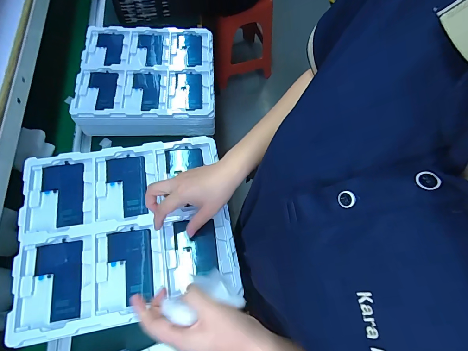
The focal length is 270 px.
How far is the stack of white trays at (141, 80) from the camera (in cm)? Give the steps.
Edges: (75, 85), (214, 85)
True size ≈ 36.3 cm
Size in the image = 214 - 75 = 139 px
Distance = focal length * true size / size in the image = 270 * 36.3 / 139 = 70.5 cm
